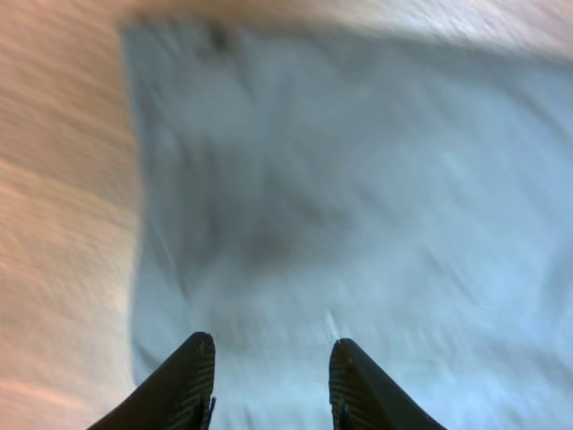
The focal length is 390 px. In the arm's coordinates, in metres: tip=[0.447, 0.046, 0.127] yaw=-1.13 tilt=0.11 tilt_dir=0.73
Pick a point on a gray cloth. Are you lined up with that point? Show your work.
Gray cloth: pixel (401, 183)
Where the gripper would land: (281, 195)
Error right in the picture ≈ 0.066 m
Error up in the picture ≈ 0.009 m
Picture right, in the arm's axes = (cos(yaw), sin(yaw)) = (cos(-1.13), sin(-1.13)) = (0.427, -0.904)
Picture up, in the arm's axes = (-sin(yaw), cos(yaw)) = (0.904, 0.427)
Move = error right × picture right + error up × picture up = 0.066 × (0.427, -0.904) + 0.009 × (0.904, 0.427) = (0.036, -0.056) m
New position = tip + move = (0.447, 0.046) + (0.036, -0.056) = (0.483, -0.010) m
Distance to move = √(0.036² + (-0.056)²) = 0.067 m
Lined up (within 0.02 m)? 0.067 ≥ 0.02, so no
